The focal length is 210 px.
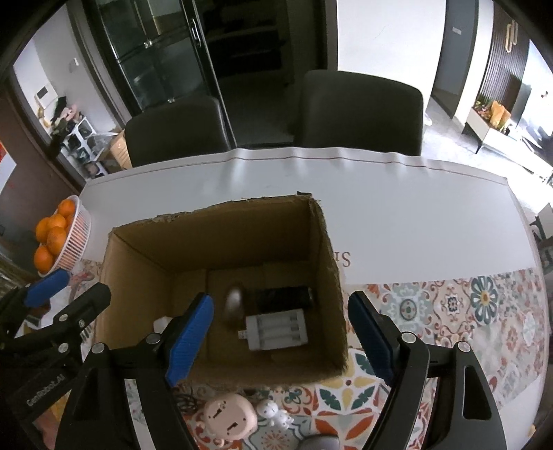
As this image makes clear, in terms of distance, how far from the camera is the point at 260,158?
0.437m

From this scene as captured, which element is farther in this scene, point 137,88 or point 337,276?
point 137,88

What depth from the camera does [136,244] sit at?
0.733 feet

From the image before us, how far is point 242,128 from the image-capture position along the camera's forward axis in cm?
169.1

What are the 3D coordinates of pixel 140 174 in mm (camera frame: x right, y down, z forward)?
(-389, -179, 484)

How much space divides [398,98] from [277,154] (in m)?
0.400

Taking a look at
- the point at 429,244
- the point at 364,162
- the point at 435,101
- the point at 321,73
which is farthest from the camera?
the point at 435,101

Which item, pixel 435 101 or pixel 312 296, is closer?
pixel 312 296

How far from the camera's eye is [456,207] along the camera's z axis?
1.081 feet

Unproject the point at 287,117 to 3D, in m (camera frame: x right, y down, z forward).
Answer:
(0.058, -0.903, 1.414)

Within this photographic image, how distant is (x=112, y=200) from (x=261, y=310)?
528 millimetres

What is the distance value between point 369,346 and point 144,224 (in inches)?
8.79

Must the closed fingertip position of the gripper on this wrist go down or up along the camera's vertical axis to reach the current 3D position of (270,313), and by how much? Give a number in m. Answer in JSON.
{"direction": "down", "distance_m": 0.057}

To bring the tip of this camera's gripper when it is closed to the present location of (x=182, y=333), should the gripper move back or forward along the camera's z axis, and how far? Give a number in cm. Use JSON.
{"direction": "back", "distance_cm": 5.6}

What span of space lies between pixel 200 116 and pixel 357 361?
1.939ft

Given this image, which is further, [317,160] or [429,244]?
[317,160]

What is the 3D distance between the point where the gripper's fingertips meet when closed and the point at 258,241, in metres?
0.122

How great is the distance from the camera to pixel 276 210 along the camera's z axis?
19.4 centimetres

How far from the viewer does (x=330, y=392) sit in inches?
8.85

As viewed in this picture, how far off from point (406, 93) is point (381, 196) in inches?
14.74

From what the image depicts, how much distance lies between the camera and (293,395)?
0.228 meters

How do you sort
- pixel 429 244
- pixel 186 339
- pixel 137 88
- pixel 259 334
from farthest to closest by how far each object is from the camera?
1. pixel 137 88
2. pixel 429 244
3. pixel 259 334
4. pixel 186 339

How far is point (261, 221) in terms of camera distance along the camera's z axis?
0.682 ft

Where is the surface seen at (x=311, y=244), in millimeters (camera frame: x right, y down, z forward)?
(36, 7, 239)

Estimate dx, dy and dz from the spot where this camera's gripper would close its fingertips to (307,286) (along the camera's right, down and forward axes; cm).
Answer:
(3.3, 2.4, 13.1)

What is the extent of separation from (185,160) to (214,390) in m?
0.498

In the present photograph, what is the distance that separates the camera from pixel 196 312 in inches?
3.51
